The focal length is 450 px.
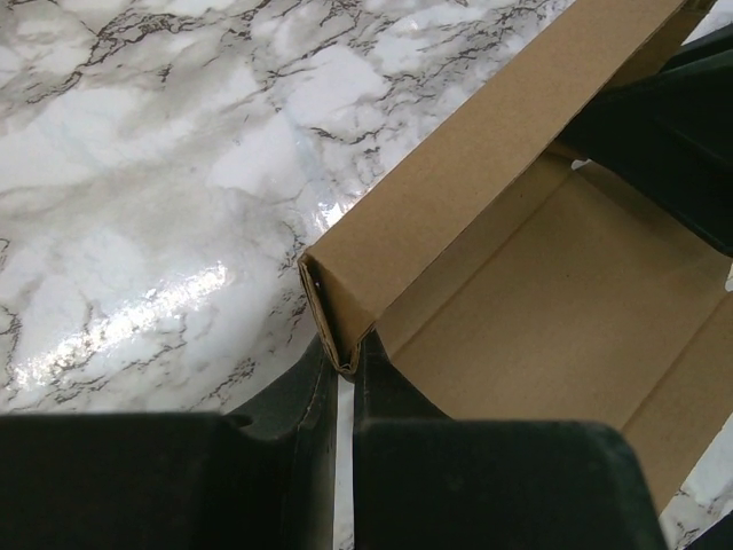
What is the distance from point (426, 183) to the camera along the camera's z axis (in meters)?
0.108

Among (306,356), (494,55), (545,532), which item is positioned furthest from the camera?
(494,55)

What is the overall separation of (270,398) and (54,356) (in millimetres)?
117

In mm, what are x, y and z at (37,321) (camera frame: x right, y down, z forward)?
(-117, 14, 157)

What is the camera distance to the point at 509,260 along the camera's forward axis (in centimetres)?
18.7

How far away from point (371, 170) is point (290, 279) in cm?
5.6

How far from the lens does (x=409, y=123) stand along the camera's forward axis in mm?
192

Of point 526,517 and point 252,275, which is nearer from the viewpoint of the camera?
point 526,517

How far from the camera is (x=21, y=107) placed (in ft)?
0.524

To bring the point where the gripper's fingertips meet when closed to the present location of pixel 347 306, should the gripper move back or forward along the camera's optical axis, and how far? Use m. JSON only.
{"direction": "back", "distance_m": 0.047}

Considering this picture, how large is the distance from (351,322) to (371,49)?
0.138m

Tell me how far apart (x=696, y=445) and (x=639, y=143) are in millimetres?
122

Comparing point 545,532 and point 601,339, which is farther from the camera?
point 601,339

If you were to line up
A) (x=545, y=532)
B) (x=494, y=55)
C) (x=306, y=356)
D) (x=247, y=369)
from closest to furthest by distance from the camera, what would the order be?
1. (x=545, y=532)
2. (x=306, y=356)
3. (x=247, y=369)
4. (x=494, y=55)

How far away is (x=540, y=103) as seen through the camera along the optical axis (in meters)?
0.112

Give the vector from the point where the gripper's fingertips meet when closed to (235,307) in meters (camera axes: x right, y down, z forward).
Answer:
(-0.045, -0.008, 0.023)

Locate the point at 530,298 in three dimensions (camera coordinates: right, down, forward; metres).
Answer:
(0.067, 0.007, 0.185)

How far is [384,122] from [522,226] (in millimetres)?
74

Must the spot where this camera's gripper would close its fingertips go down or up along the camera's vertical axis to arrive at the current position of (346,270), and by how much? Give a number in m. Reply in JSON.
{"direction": "up", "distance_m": 0.021}

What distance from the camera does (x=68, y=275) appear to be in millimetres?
160

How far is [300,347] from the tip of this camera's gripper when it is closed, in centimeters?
3.5

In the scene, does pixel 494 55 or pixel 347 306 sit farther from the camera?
pixel 494 55

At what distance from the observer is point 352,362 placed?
107mm

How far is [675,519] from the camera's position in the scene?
20.9 centimetres

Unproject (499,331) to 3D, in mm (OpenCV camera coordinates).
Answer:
(53, 21, 181)

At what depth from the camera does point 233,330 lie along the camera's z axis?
171 mm
